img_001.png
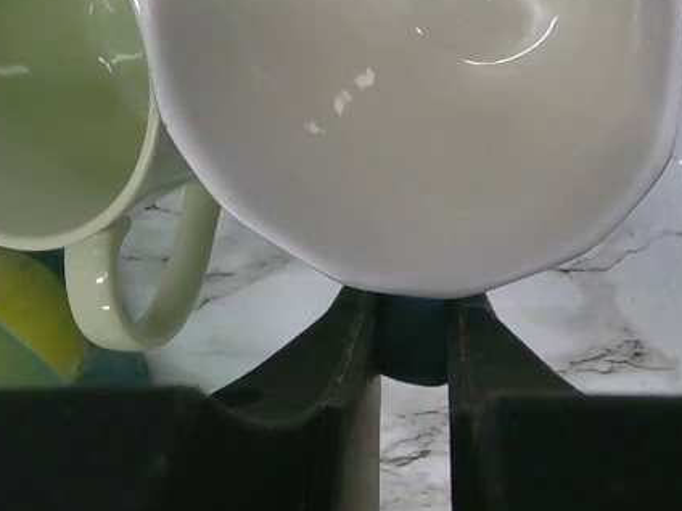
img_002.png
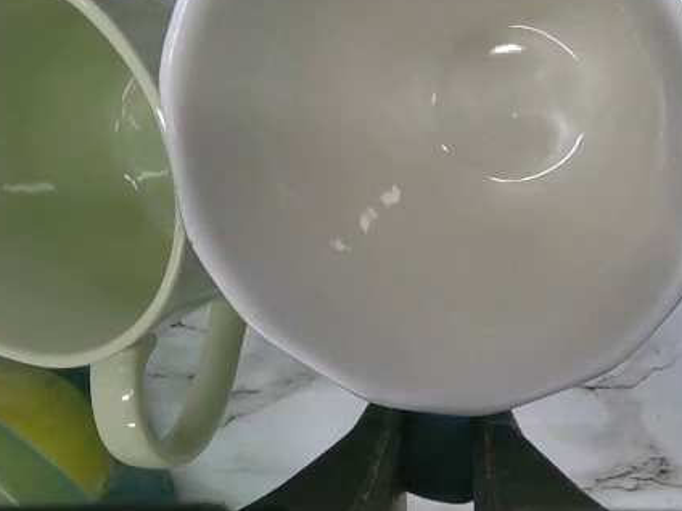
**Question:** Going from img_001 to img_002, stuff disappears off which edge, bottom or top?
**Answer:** bottom

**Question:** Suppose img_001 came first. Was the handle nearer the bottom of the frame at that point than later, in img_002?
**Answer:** no

